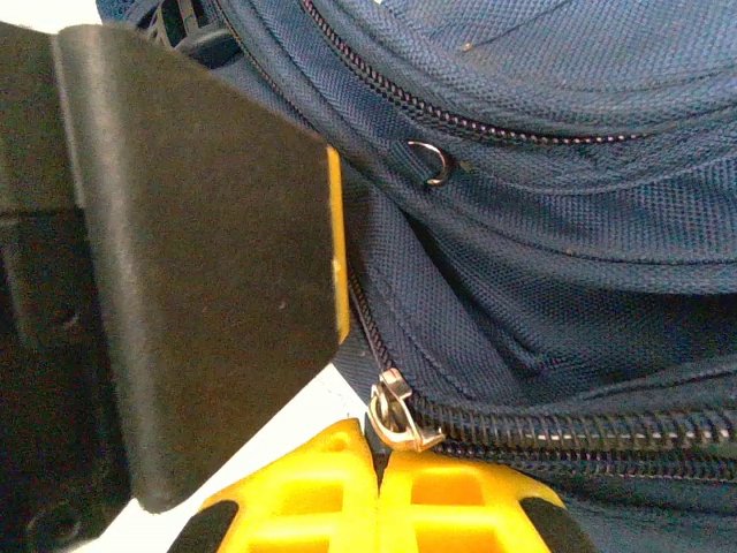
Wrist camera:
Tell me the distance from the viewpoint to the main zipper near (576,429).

~6.9 centimeters

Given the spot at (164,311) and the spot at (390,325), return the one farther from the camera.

the spot at (390,325)

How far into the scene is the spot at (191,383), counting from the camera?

~5.6 centimeters

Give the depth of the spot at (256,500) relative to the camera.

~6.3 centimeters

